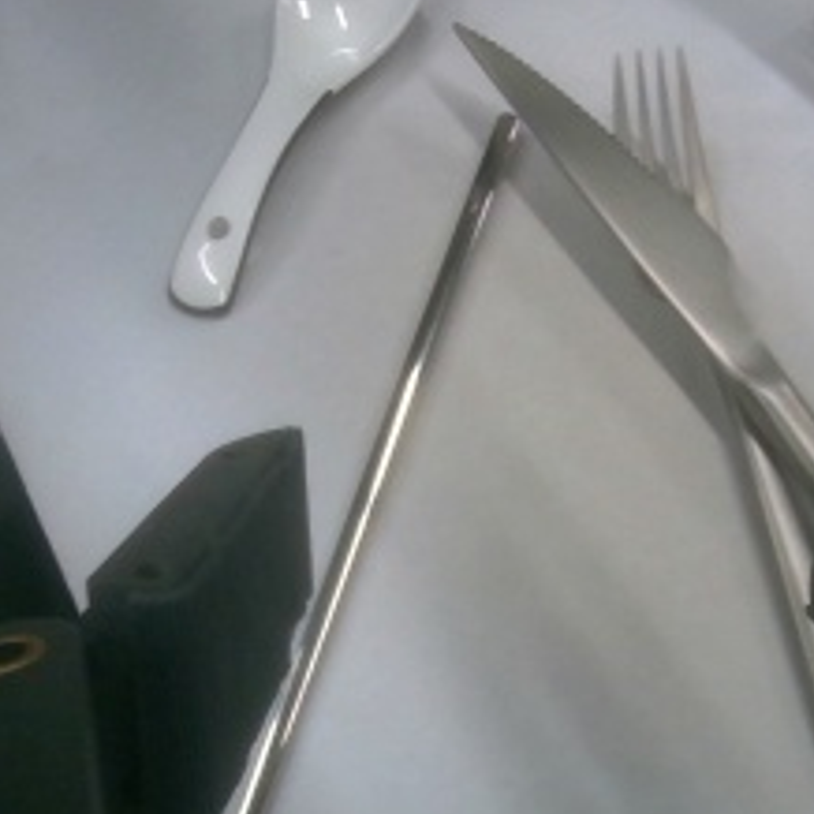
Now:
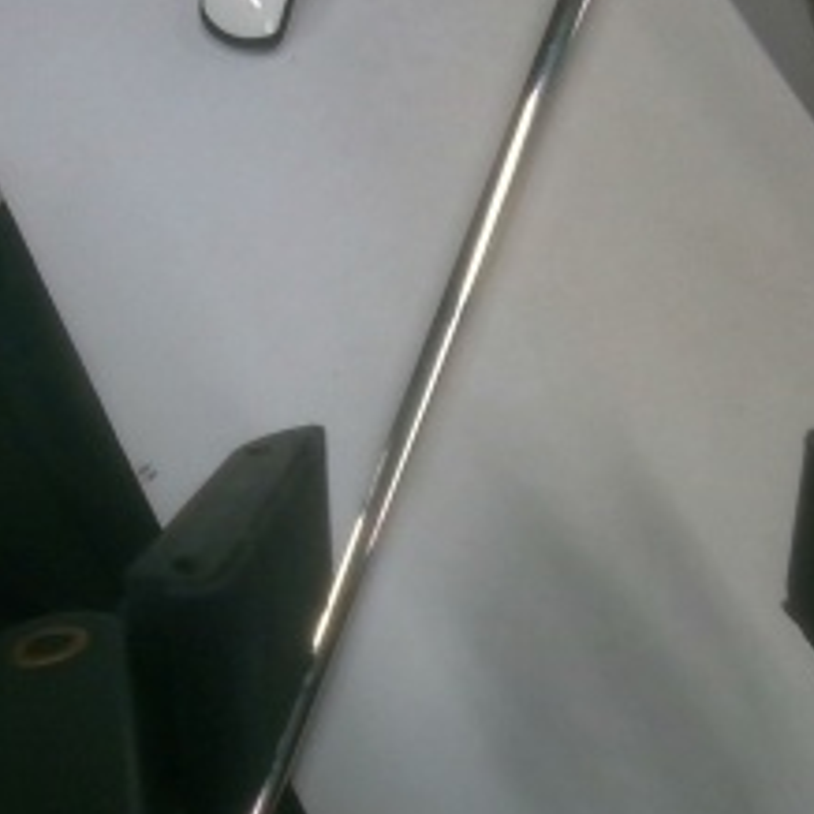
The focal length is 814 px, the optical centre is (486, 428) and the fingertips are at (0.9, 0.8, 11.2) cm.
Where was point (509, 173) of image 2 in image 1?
[409, 397]
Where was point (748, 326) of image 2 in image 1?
[603, 503]
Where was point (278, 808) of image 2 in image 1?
out of view
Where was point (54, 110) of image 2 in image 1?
[50, 364]
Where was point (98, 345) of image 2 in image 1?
[75, 550]
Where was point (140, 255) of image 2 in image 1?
[113, 475]
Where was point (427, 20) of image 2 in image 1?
[344, 289]
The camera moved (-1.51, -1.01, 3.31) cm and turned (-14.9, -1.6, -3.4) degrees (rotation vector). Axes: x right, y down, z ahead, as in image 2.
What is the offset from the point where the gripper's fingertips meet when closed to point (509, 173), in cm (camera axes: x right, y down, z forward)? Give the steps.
Same point in image 1: (409, 397)
Lens distortion: small
Without the rotation = (409, 397) rotated by (14.9, 1.6, 3.4) degrees = (438, 174)
Disparity in x = 438 - 509 = -71 px
Pixels from centre = 438 - 486 = -48 px
Depth = (focal length · move right - pixels from centre · move ahead) / disparity = (814 · (-1.51) - (-48) · 3.31) / (-71) = (-1229.14 - (-158.88)) / (-71) = -1070.26 / (-71) = 15.1 cm
Right of the camera = (x - centre x) · depth / focal length = (509 - 486) · 15.1 / 814 = 0.4 cm
Down from the camera = (y - centre y) · depth / focal length = (173 - 428) · 15.1 / 814 = -4.7 cm
From the fingertips = (right, down, depth) - fingertips = (0.4, -4.7, 15.1) - (0.9, 0.8, 11.2) = (-0.5, -5.5, 3.9) cm
Would the fingertips close on that exact spot? no
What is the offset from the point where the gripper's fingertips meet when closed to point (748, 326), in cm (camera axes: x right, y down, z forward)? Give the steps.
Same point in image 1: (603, 503)
Lens distortion: small
Without the rotation = (603, 503) rotated by (14.9, 1.6, 3.4) degrees = (629, 297)
Disparity in x = 629 - 748 = -119 px
Pixels from centre = 629 - 486 = 143 px
Depth = (focal length · move right - pixels from centre · move ahead) / disparity = (814 · (-1.51) - 143 · 3.31) / (-119) = (-1229.14 - 473.33) / (-119) = -1702.47 / (-119) = 14.3 cm
Right of the camera = (x - centre x) · depth / focal length = (748 - 486) · 14.3 / 814 = 4.6 cm
Down from the camera = (y - centre y) · depth / focal length = (326 - 428) · 14.3 / 814 = -1.8 cm
From the fingertips = (right, down, depth) - fingertips = (4.6, -1.8, 14.3) - (0.9, 0.8, 11.2) = (3.7, -2.6, 3.1) cm
Would the fingertips close on that exact spot? no
